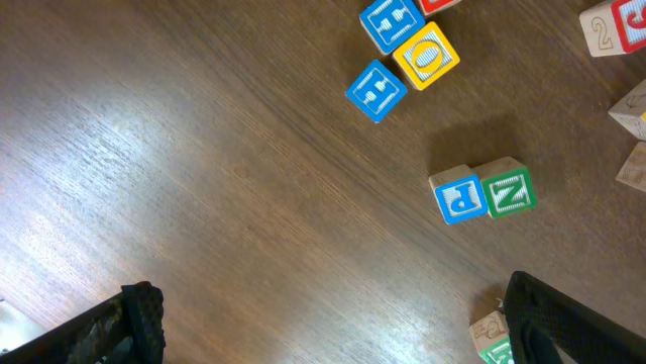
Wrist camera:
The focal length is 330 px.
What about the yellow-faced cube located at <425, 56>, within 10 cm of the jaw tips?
no
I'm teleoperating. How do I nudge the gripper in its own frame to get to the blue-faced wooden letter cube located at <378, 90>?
right 3.6 cm, then up 3.2 cm, then forward 14.9 cm
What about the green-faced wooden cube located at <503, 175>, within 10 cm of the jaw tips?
no
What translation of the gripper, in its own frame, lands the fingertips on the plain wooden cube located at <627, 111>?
right 19.5 cm, then up 2.1 cm, then forward 13.7 cm
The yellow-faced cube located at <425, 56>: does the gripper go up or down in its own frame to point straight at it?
up
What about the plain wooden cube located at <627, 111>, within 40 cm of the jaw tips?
yes
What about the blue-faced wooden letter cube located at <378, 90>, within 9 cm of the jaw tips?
no
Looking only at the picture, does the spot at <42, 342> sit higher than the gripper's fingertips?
no
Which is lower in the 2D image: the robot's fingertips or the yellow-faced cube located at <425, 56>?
the robot's fingertips
